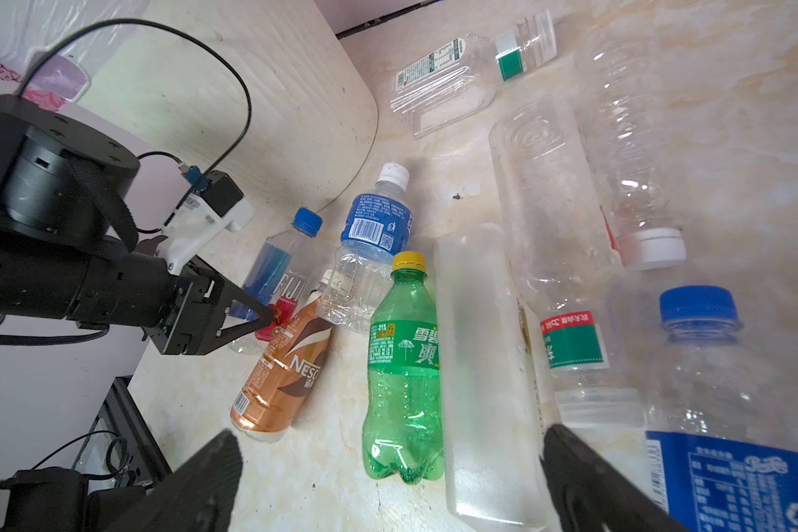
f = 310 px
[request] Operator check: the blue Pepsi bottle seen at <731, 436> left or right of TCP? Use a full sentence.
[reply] The side of the gripper that the blue Pepsi bottle seen at <731, 436> is on is the right.
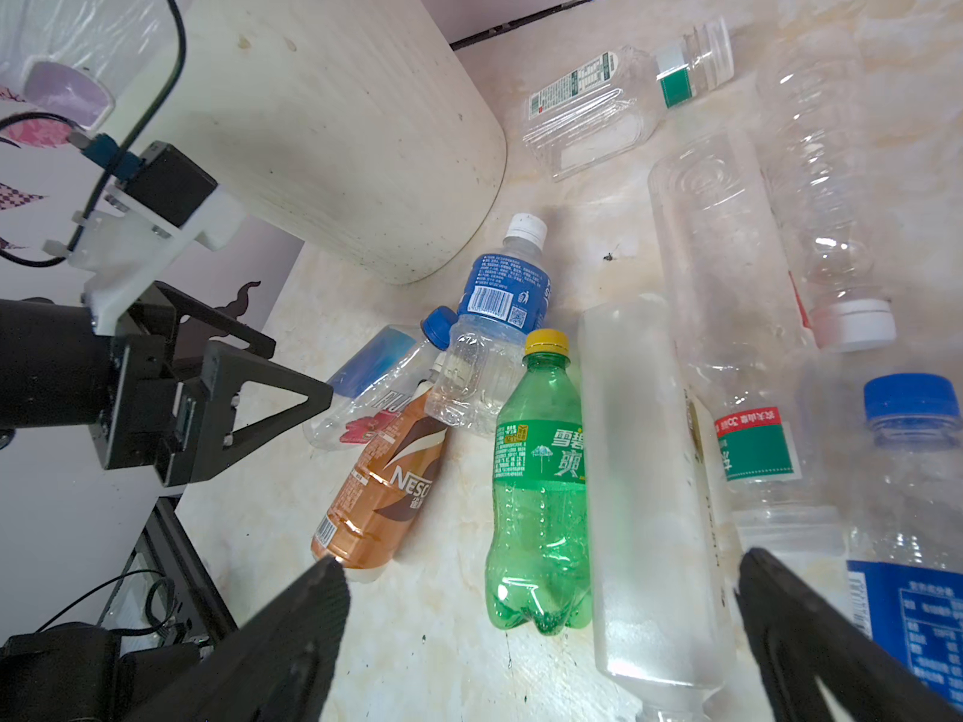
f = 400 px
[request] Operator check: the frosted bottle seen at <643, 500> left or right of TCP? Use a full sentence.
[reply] The side of the gripper that the frosted bottle seen at <643, 500> is on is the right.
